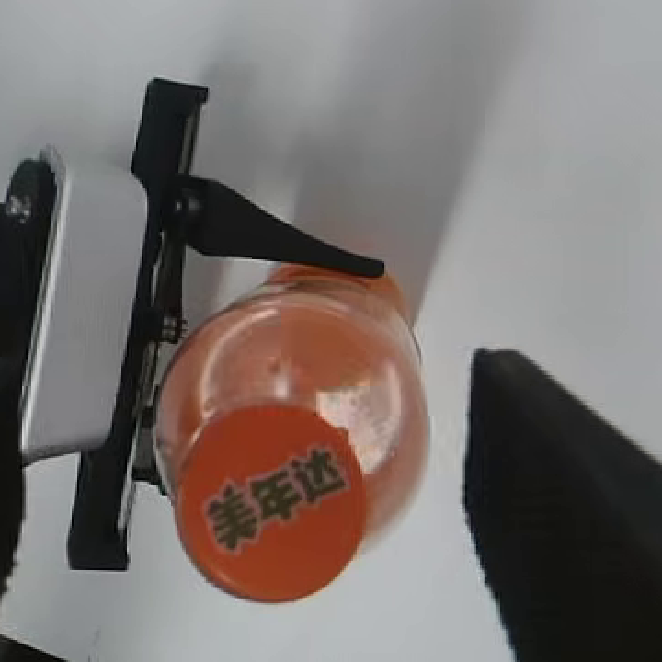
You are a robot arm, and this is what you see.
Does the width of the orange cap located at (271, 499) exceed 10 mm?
Yep

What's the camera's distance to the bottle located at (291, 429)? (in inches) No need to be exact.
6 in

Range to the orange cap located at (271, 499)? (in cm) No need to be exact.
14 cm

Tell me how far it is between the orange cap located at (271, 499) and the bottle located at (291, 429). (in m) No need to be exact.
0.01 m

